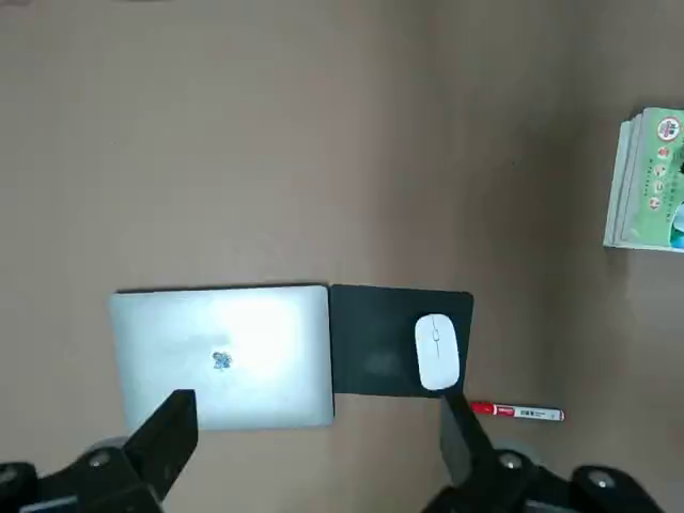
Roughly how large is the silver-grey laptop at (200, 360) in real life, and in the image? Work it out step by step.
True size: about 30.4 cm
Edges: (118, 364), (329, 355)
Size in pixels = sqrt((329 - 118)^2 + (364 - 355)^2) = 211 px
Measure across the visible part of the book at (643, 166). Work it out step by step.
True size: about 17.7 cm
Edges: (643, 110), (643, 248)
Size in pixels = 248 - 110 = 138 px
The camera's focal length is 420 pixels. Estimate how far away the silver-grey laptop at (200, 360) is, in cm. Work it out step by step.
Depth = focal length * true size / size in pixels = 420 * 30.4 / 211 = 60.5 cm
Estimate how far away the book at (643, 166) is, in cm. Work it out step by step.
Depth = focal length * true size / size in pixels = 420 * 17.7 / 138 = 53.9 cm
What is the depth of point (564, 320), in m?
0.603
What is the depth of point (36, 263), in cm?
57.4
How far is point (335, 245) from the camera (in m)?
0.580
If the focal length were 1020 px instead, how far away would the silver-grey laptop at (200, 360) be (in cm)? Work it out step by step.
Depth = focal length * true size / size in pixels = 1020 * 30.4 / 211 = 147.0 cm
